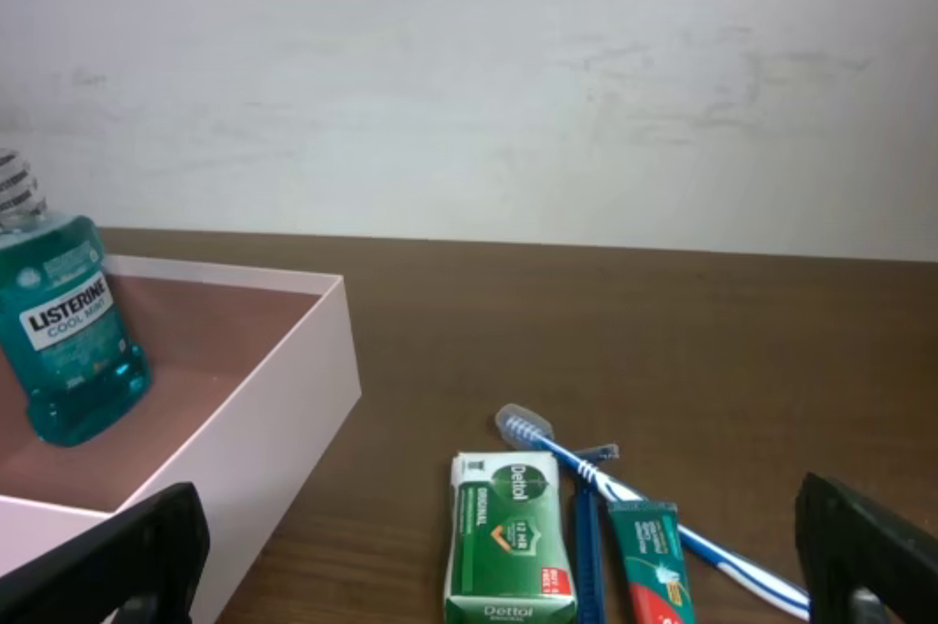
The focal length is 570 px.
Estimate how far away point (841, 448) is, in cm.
34.6
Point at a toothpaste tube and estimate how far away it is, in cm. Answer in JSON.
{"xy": [644, 519], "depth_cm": 28.0}
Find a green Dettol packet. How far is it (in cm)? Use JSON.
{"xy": [510, 586], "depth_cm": 23.7}
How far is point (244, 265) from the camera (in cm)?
59.6
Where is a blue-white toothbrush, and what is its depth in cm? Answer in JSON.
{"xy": [526, 429], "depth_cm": 33.4}
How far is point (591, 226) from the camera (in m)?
0.613
